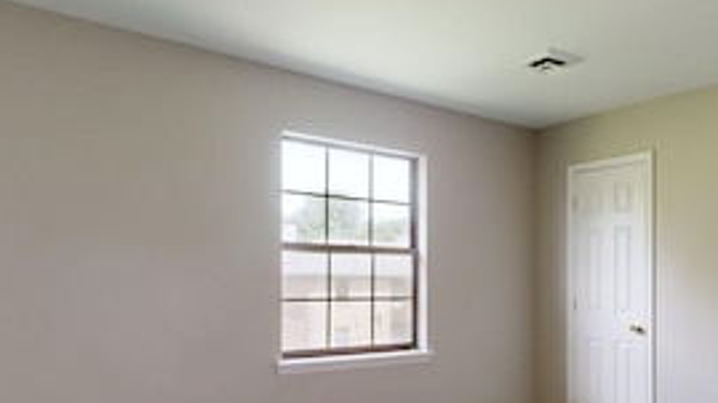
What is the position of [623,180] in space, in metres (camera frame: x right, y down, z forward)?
(1.75, -0.14, 4.30)

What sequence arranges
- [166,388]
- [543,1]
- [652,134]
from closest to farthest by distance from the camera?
[543,1] → [166,388] → [652,134]

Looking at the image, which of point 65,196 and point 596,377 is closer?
point 65,196

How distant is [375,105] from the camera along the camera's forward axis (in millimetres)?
4247

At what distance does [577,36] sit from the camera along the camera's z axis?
10.3 feet

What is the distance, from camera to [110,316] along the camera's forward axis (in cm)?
334

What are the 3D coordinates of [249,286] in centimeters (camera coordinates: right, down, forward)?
(-53, 46, 372)

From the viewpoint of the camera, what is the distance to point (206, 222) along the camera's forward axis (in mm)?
3625

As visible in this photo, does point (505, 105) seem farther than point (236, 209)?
Yes

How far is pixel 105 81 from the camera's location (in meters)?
3.44

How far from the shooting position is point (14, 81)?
10.7 ft

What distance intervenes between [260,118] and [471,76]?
1.15m

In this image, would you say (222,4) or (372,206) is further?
(372,206)

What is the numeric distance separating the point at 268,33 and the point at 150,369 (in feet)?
5.47

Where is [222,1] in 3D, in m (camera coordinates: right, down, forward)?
(-0.52, -0.80, 3.08)

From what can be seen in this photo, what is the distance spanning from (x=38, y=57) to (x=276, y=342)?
169 cm

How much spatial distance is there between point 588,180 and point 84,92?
3029mm

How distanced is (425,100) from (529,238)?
1314 mm

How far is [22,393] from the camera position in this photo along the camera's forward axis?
3119mm

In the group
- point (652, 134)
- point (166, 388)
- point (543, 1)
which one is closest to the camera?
point (543, 1)

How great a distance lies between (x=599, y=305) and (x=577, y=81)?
1540 millimetres

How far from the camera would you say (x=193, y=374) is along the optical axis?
3508 millimetres

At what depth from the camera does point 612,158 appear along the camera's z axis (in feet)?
14.3
